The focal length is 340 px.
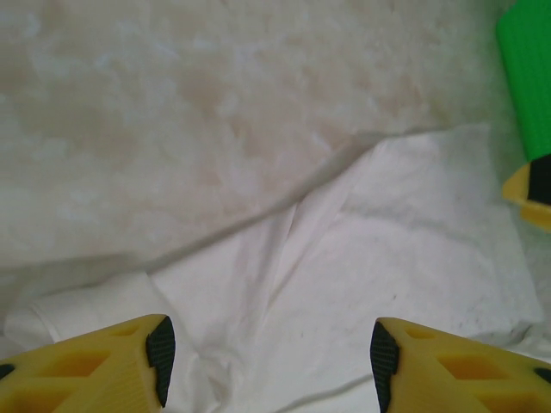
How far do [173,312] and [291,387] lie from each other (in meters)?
0.107

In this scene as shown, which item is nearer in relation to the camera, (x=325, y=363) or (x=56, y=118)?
(x=56, y=118)

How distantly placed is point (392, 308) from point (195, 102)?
0.246m

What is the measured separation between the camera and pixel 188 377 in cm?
22.1

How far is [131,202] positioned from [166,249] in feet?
0.133

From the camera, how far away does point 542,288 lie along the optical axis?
0.407 metres

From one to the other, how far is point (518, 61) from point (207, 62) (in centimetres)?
43.9

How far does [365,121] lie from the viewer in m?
0.342

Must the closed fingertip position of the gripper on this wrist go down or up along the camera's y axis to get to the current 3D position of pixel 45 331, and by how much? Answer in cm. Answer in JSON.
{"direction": "down", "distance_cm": 3.7}

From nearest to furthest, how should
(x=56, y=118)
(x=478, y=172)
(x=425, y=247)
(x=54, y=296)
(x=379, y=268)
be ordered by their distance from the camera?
1. (x=54, y=296)
2. (x=56, y=118)
3. (x=379, y=268)
4. (x=425, y=247)
5. (x=478, y=172)

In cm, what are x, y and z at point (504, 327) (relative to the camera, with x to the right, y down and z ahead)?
(25.5, 12.8, 36.3)

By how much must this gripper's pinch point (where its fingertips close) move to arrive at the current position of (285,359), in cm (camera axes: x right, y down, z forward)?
(1.1, 7.8, 15.9)

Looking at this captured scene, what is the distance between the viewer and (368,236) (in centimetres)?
30.9

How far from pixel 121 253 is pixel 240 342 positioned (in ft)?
0.339

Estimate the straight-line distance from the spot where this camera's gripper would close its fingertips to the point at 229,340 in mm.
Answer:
159

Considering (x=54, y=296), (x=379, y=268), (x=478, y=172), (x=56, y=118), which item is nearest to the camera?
(x=54, y=296)

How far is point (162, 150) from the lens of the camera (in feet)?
0.817

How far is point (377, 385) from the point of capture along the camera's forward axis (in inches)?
3.56

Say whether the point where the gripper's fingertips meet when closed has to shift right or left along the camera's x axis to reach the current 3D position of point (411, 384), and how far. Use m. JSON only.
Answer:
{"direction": "right", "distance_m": 0.029}

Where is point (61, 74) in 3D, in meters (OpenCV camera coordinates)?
(-0.144, -0.093, 0.231)

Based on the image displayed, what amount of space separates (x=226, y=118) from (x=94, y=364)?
232 mm

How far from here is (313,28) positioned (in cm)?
33.9

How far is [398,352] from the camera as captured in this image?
7.7cm

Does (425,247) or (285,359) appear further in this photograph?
(425,247)

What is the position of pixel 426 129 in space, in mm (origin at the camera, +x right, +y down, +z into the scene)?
(177, -90, 379)

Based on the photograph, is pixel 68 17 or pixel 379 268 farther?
pixel 379 268

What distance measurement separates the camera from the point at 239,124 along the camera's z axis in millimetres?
281
